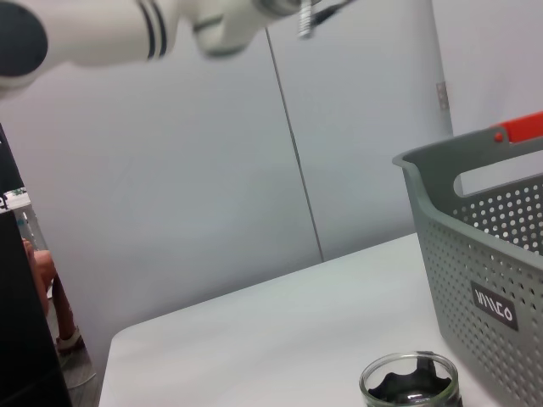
**Of the two, the spot at (41, 392) and the spot at (530, 329), which one is farther back?**
the spot at (41, 392)

**Give me the depth of the spot at (149, 350). Give it in m. No need to be exact.**
About 0.70 m from the camera.

**Range to the spot at (368, 148) (m)? No need to be exact.**
0.85 m.

**Work out how far the spot at (331, 264) is from the camera's viewpoint. Give it in m. No need to be exact.**
Estimated at 0.82 m.

**Could you estimate how far the spot at (232, 313) is from the camera (m)? No need to be exact.**
Somewhere near 0.74 m.

**Depth of the spot at (32, 297) from the viewer (m)? No need to be exact.**
Roughly 0.65 m from the viewpoint.

